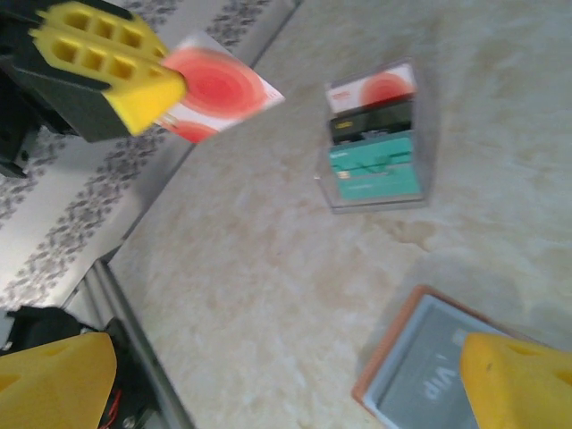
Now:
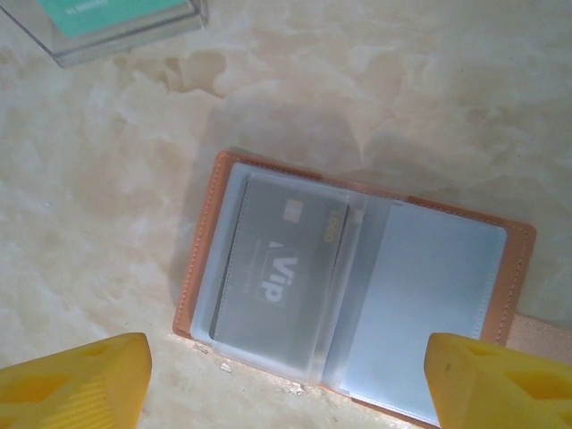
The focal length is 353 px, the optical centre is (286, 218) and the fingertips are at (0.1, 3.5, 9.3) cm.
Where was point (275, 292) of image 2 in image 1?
[433, 392]
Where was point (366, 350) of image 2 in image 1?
out of view
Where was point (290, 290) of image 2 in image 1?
[446, 394]
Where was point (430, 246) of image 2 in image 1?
out of view
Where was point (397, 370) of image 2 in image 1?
out of view
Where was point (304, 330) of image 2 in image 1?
[449, 427]
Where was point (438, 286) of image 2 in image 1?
out of view
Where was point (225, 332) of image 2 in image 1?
[389, 408]
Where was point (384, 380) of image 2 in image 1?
out of view
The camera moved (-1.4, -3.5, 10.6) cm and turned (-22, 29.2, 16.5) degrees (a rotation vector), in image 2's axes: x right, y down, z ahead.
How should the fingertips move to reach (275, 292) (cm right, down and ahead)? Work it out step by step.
Match in image 1: (433, 392)
Lens distortion: small
Without the rotation = (433, 392) rotated by (22, -29.2, -16.5) degrees = (259, 220)
Parallax in y = 220 - 292 = -72 px
Pixels from centre = 220 - 218 = 2 px
Depth = (focal length * move down - pixels from centre * move ahead) / parallax = (353 * (-3.5) - 2 * 10.6) / (-72) = (-1235.5 - 21.2) / (-72) = -1256.7 / (-72) = 17.5 cm
Right of the camera = (x - centre x) * depth / focal length = (275 - 286) * 17.5 / 353 = -0.5 cm
Down from the camera = (y - centre y) * depth / focal length = (292 - 218) * 17.5 / 353 = 3.7 cm
Offset = (right, down, depth) - fingertips = (-0.5, 3.7, 17.5) - (0.1, 3.5, 9.3) = (-0.6, 0.2, 8.2) cm
Would closing now pinch that exact spot? no
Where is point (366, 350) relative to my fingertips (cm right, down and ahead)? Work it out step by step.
Match in image 1: out of view, so can't triangulate
Depth by eye ≈ 16.7 cm
Right of the camera = (x - centre x) * depth / focal length = (366 - 286) * 16.7 / 353 = 3.8 cm
Down from the camera = (y - centre y) * depth / focal length = (350 - 218) * 16.7 / 353 = 6.2 cm
Offset = (right, down, depth) - fingertips = (3.8, 6.2, 16.7) - (0.1, 3.5, 9.3) = (3.7, 2.7, 7.4) cm
Would closing now pinch that exact spot? no
